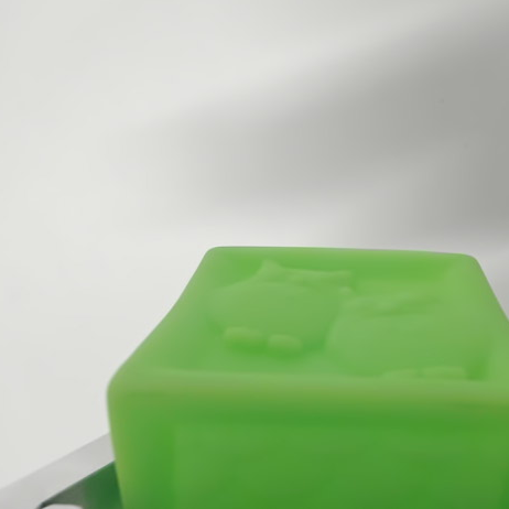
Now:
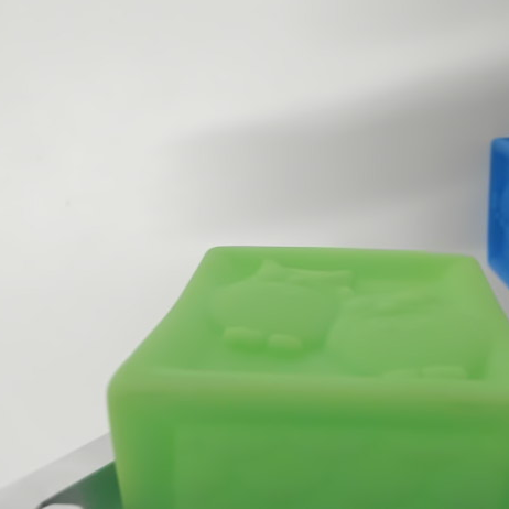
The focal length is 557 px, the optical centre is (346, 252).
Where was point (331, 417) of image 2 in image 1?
moved
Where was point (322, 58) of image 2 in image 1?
out of view
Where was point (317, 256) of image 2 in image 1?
moved
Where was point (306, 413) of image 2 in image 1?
moved
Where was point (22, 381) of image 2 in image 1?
hidden
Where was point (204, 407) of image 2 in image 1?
moved
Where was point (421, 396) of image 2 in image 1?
moved
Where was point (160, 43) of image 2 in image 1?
out of view
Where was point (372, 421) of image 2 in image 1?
moved
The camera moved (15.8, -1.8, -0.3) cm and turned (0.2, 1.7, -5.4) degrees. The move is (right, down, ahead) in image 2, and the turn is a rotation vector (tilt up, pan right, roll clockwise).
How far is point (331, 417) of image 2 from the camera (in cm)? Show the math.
In image 1: it moved, so can't triangulate
Depth ≈ 7.1 cm
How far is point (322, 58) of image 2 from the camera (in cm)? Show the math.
In image 1: out of view, so can't triangulate
Depth ≈ 20.9 cm
